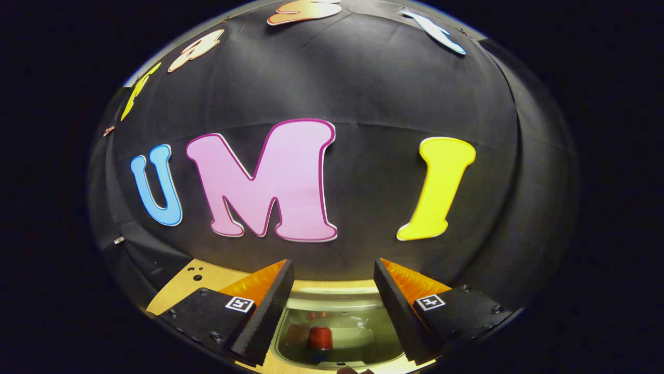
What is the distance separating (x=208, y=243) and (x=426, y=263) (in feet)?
2.438

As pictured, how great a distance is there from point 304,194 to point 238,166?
15.4cm

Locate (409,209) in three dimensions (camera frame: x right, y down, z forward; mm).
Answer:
(177, 42, 348)

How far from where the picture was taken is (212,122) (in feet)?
0.841

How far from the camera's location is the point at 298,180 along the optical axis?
0.317 metres

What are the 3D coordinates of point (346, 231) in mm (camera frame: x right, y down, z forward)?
(35, 104, 379)

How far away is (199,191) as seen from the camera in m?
0.325

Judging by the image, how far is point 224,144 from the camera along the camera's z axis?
27.7 cm

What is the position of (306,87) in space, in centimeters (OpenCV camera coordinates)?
(-4.4, -21.5, 24.2)

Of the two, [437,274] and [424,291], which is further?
[437,274]

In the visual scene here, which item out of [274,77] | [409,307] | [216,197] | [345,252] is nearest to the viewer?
[409,307]

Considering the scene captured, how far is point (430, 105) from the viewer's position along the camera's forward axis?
0.244m

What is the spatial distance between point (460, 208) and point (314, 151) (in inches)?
15.69

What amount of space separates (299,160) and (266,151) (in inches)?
2.64

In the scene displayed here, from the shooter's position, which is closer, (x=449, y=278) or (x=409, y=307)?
(x=409, y=307)

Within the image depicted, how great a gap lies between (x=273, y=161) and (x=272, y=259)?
34.2cm

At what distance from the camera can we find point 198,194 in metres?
0.328

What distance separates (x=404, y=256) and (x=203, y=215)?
594 mm

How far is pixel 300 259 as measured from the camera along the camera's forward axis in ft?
1.437

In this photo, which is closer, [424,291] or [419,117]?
[424,291]

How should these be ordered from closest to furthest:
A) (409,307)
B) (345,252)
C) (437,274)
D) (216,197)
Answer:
(409,307)
(216,197)
(345,252)
(437,274)

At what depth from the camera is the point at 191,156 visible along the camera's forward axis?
0.920ft

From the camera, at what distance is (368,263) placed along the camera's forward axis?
0.442 meters
